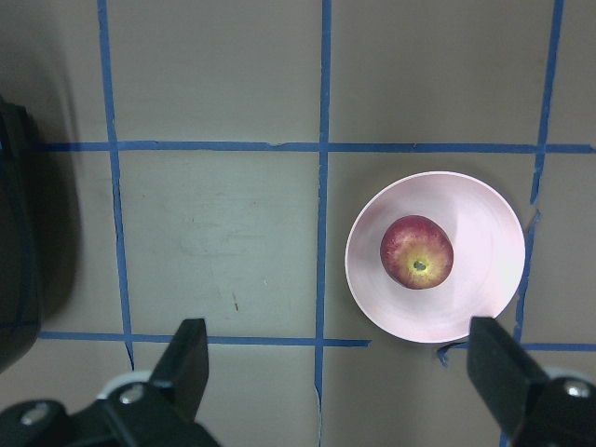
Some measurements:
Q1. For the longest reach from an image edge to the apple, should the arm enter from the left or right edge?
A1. left

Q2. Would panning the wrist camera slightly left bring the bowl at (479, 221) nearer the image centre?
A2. no

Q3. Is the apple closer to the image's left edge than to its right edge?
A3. no

